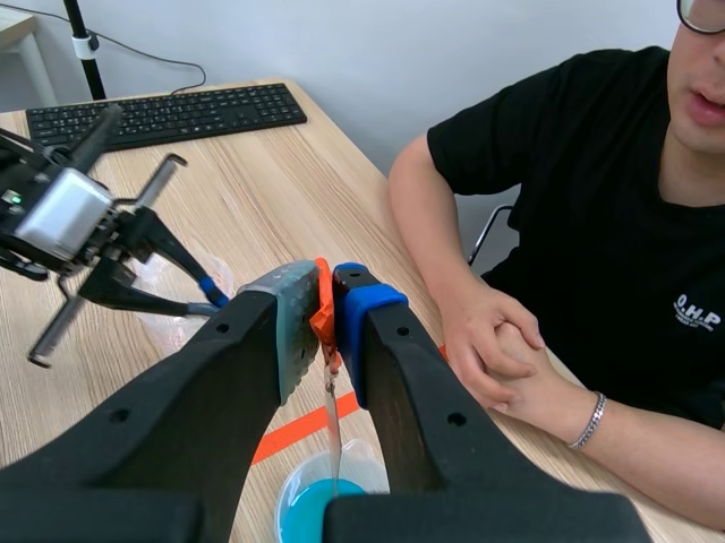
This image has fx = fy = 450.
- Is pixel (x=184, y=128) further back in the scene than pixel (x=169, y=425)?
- Yep
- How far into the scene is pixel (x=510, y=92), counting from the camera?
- Approximately 587 millimeters
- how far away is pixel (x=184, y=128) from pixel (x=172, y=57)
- Approximately 302 millimeters
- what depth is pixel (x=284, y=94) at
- Approximately 819 millimeters
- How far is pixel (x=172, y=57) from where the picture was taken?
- Approximately 897 millimeters
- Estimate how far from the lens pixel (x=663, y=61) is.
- Approximately 477 millimeters
